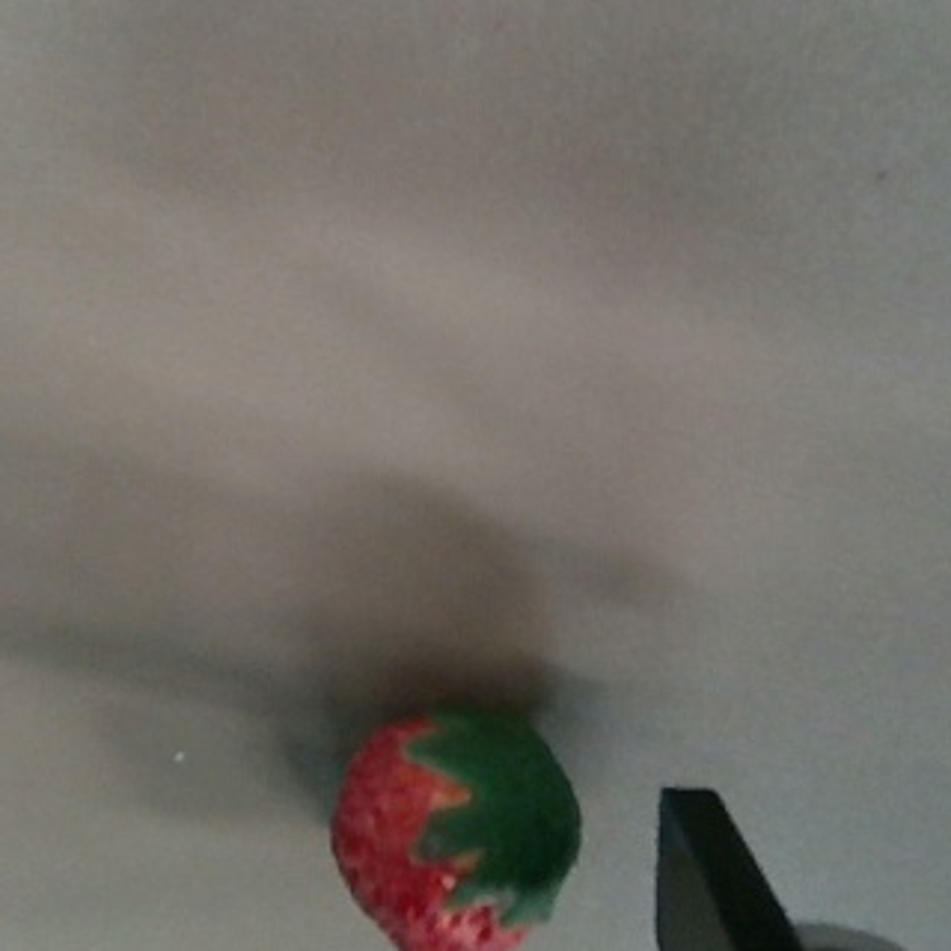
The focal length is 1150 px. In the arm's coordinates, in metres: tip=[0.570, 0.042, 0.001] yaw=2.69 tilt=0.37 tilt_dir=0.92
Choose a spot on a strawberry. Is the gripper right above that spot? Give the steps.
Strawberry: at (453, 821)
Spot straight below the gripper: (330, 806)
Offset right in the picture ≈ 0.018 m
Offset up in the picture ≈ 0.015 m
Picture right, in the arm's axes = (cos(yaw), sin(yaw)) = (cos(2.69), sin(2.69)) = (-0.900, 0.436)
Picture up, in the arm's axes = (-sin(yaw), cos(yaw)) = (-0.436, -0.900)
Move = offset right · picture right + offset up · picture up = 0.018 · (-0.900, 0.436) + 0.015 · (-0.436, -0.900) = (-0.023, -0.006) m
New position = tip + move = (0.570, 0.042) + (-0.023, -0.006) = (0.547, 0.036) m
Length of the move = √((-0.023)² + (-0.006)²) = 0.024 m
Lined up (within 0.02 m)? 0.024 ≥ 0.02, so no
